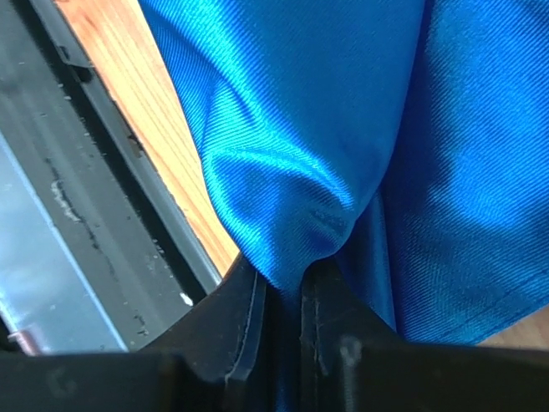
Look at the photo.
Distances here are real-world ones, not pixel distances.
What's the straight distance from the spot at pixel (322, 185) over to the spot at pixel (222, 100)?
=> Somewhere around 1.0 inches.
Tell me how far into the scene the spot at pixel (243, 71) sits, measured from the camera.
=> Approximately 3.7 inches.
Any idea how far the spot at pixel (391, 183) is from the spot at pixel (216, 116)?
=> It comes to 1.9 inches.
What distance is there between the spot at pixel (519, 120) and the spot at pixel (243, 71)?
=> Just about 2.1 inches.
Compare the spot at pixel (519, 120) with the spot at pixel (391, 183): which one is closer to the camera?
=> The spot at pixel (519, 120) is closest.
